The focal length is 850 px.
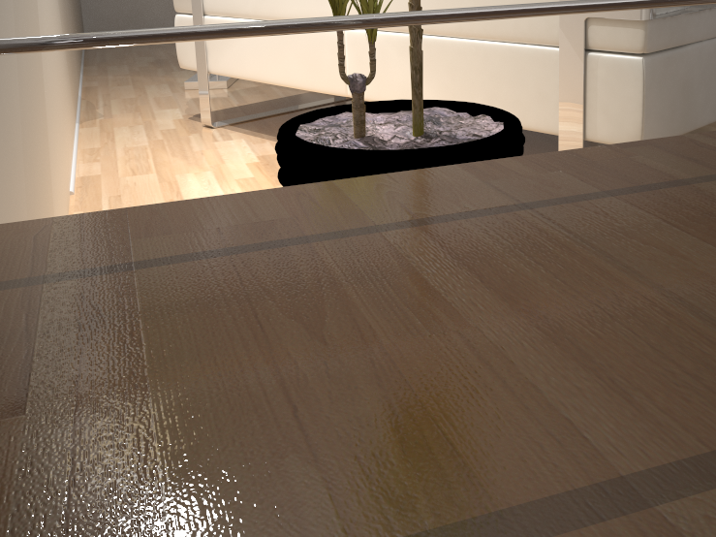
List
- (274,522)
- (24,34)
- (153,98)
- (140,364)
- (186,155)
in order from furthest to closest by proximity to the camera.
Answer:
1. (153,98)
2. (186,155)
3. (24,34)
4. (140,364)
5. (274,522)

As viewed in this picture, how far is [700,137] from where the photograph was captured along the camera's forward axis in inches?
26.8

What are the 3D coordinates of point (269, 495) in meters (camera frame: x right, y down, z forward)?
(-0.03, 0.07, 0.29)

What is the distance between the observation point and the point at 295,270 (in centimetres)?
46

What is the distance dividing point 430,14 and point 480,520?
0.37m

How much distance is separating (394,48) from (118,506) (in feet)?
6.15

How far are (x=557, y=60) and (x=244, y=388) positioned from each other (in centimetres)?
151

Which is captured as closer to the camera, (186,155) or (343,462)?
(343,462)

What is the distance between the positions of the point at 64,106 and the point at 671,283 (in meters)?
2.15

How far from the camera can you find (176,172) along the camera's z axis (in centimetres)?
233

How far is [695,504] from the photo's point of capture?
0.27 m

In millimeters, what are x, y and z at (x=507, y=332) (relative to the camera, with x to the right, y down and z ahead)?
(66, 28, 384)

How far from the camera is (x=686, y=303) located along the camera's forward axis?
0.40m

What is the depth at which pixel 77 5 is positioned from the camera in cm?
469

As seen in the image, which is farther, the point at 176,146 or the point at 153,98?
the point at 153,98

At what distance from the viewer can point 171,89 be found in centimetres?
352

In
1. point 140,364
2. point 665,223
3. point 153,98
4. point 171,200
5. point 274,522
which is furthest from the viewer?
point 153,98

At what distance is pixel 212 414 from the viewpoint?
1.11 feet

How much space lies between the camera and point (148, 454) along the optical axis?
32 centimetres

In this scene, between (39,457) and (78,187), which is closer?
(39,457)

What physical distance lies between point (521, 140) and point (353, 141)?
25cm

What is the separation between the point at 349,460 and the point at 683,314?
179mm

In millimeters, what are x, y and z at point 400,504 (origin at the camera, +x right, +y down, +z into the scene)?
(14, 72, 284)
